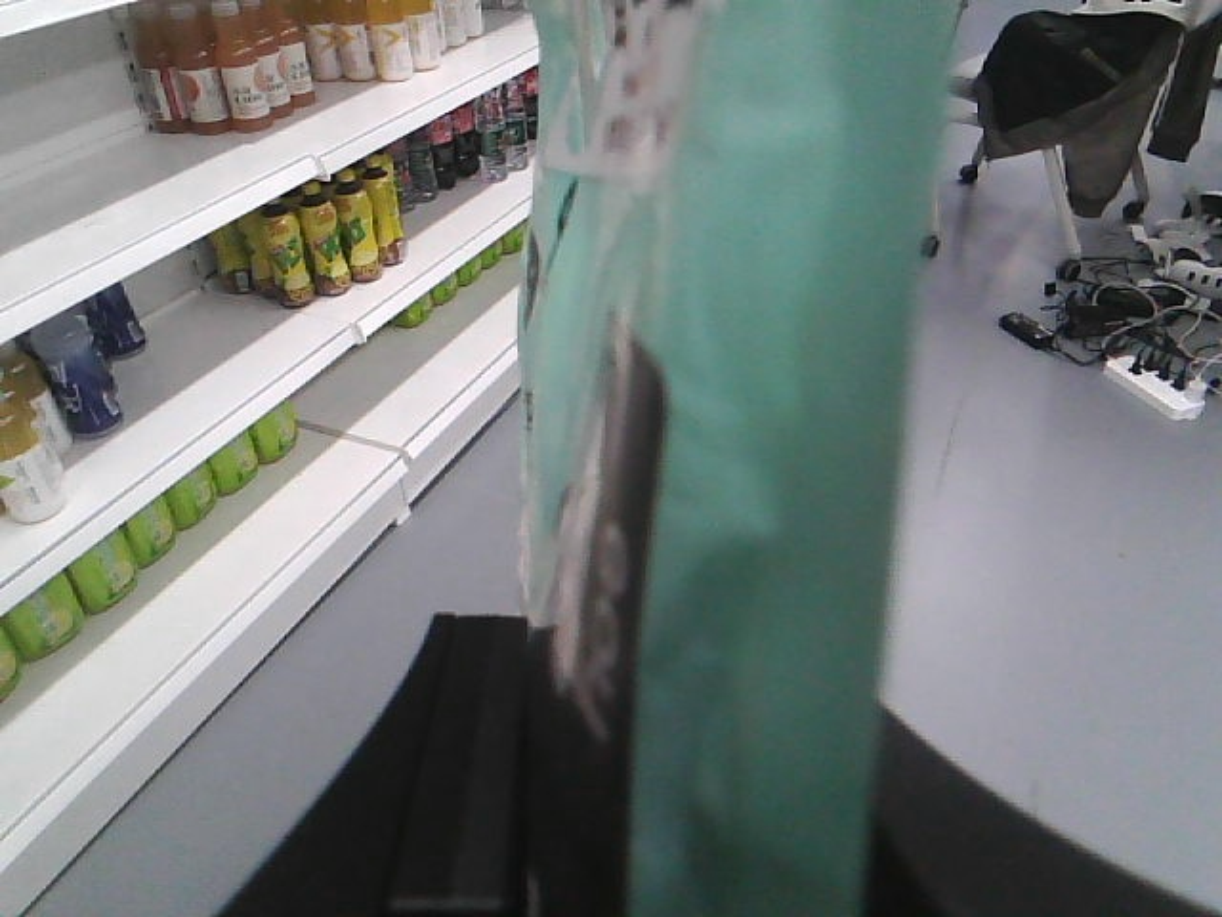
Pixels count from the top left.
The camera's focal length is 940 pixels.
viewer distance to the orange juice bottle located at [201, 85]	143.6 centimetres
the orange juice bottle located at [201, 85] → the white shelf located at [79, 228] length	37.4 centimetres
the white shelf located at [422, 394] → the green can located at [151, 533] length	57.0 centimetres
